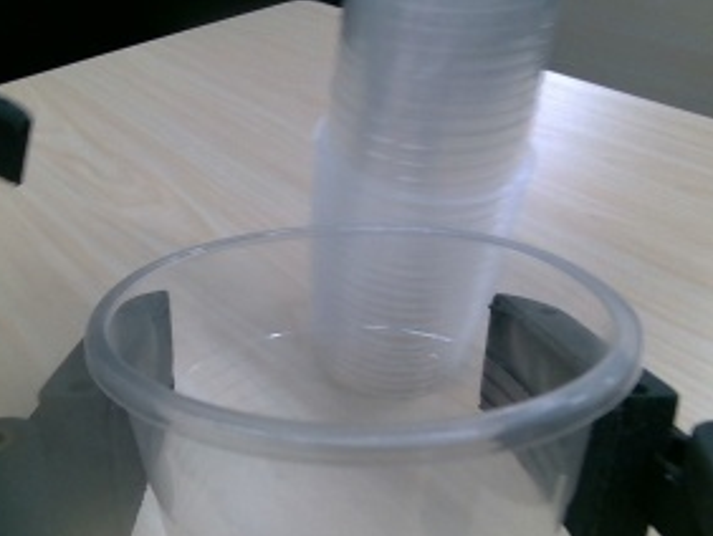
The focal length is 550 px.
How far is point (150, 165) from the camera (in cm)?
34.8
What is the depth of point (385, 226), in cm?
16.2
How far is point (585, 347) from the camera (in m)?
0.090
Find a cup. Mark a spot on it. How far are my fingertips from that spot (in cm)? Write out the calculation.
Where the fingertips would meet: pixel (322, 340), depth ≈ 11.2 cm
Cup: pixel (342, 494), depth ≈ 6.5 cm
Forward = object depth − fingertip depth = 6.5 − 11.2 = -4.7 cm
Right of the fingertips ≈ -0.1 cm
Down from the fingertips ≈ 1.5 cm
Total distance = √(forward² + right² + down²) = √((-4.7)² + (-0.1)² + 1.5²) = 4.9 cm
